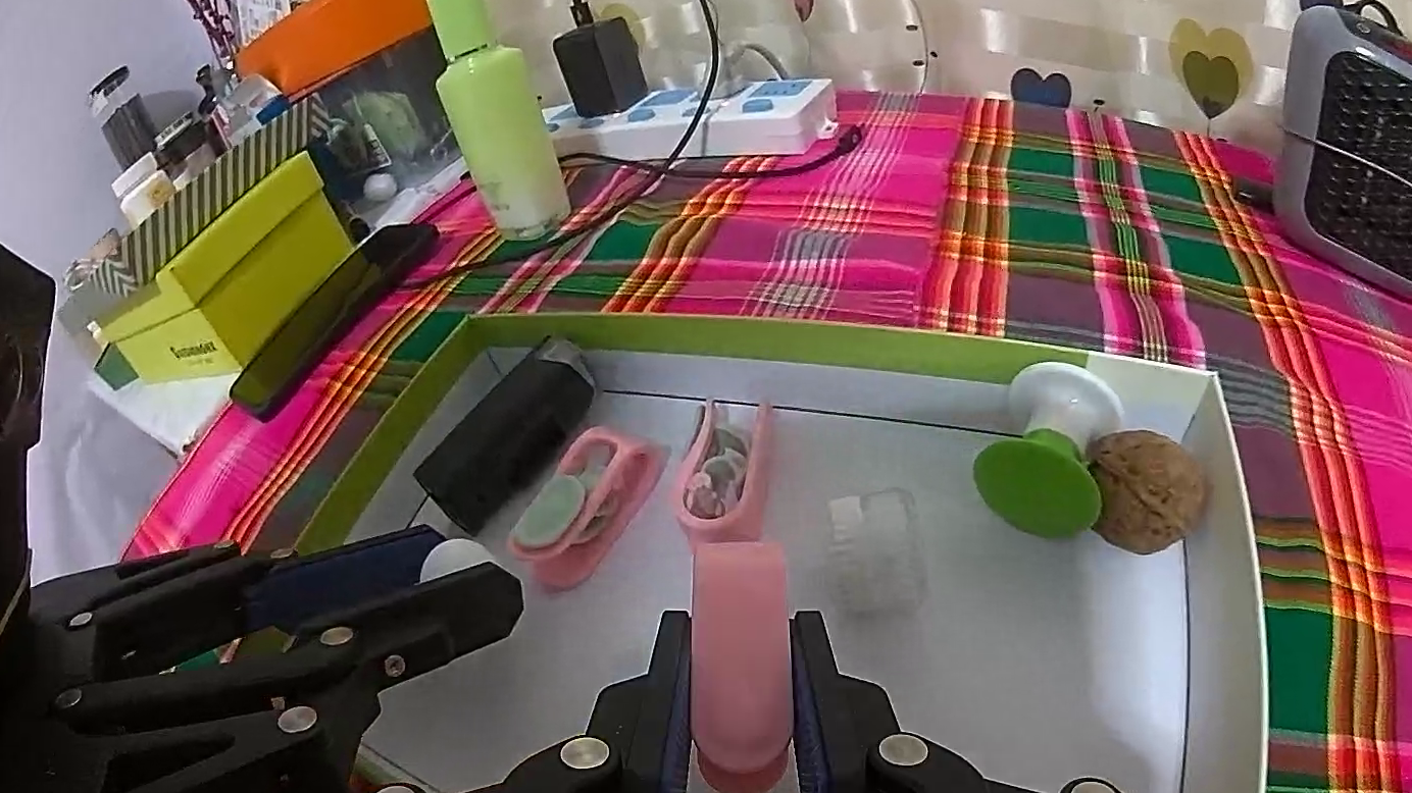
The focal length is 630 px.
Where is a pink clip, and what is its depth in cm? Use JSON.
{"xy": [634, 468], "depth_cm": 17.4}
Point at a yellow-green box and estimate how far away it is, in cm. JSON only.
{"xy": [208, 312], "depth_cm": 29.6}
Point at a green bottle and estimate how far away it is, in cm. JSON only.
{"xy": [486, 91], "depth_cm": 25.5}
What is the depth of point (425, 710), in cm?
15.2
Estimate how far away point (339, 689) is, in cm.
9.1
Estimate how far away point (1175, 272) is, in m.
0.204
